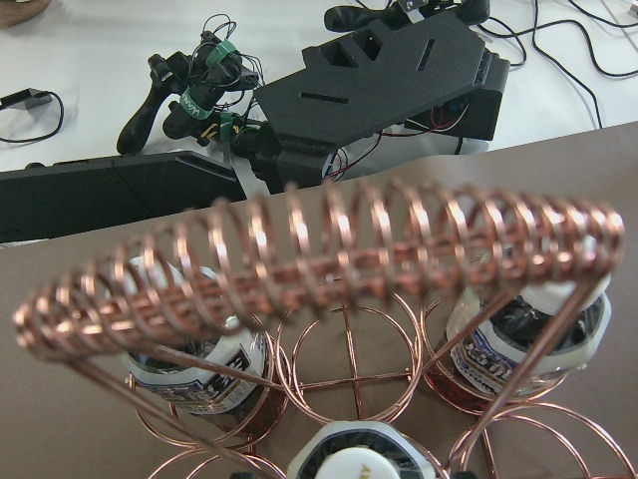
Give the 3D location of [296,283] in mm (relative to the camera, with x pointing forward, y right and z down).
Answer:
(77, -4, 7)

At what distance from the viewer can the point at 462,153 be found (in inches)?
23.18

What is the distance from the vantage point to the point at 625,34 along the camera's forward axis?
64.8 cm

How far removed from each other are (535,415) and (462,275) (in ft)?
1.067

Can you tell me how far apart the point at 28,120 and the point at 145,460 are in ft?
1.885

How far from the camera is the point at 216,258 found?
0.096 meters

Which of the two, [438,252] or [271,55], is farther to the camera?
[271,55]

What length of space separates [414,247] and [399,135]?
54.1cm

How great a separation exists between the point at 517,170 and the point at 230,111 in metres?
0.370

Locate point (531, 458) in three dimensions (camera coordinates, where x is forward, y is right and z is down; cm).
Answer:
(33.3, 15.3, 15.6)

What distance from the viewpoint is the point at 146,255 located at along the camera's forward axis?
0.305ft

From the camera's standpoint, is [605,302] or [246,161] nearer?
[605,302]

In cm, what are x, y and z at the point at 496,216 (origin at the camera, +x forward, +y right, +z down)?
(8.0, 3.1, -0.5)

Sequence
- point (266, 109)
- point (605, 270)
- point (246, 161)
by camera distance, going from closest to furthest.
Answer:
1. point (605, 270)
2. point (266, 109)
3. point (246, 161)

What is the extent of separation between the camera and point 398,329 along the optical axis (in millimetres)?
349

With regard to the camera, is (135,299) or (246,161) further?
(246,161)

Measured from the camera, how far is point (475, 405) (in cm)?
29.8

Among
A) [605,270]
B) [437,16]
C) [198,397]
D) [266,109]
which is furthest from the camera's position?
[437,16]

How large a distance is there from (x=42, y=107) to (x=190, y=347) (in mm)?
670

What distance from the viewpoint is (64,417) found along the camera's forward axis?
38.3 cm

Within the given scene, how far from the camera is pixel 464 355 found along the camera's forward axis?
24.1 cm

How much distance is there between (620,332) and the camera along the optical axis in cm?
36.6

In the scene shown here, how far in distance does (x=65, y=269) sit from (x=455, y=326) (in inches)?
14.84
